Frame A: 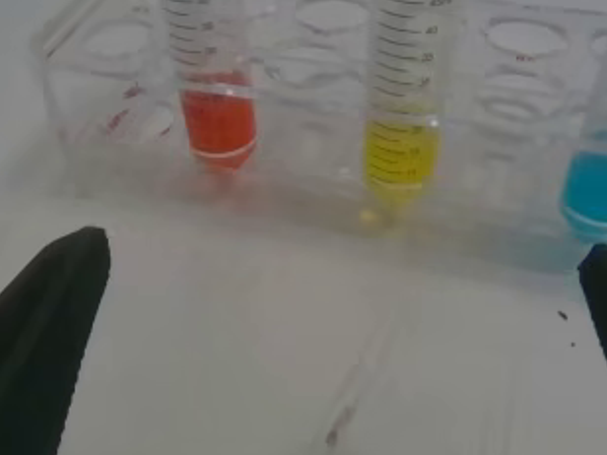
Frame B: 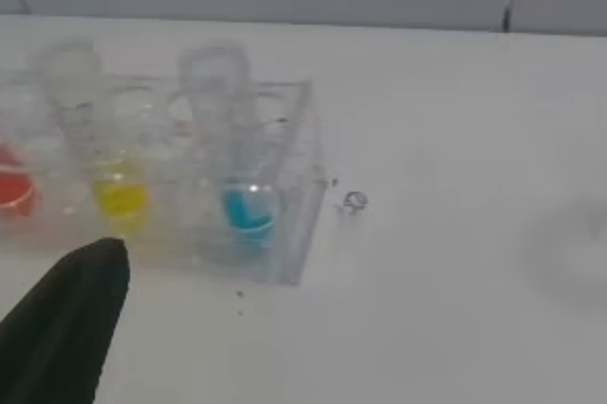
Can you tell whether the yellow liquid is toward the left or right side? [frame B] left
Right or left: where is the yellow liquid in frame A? right
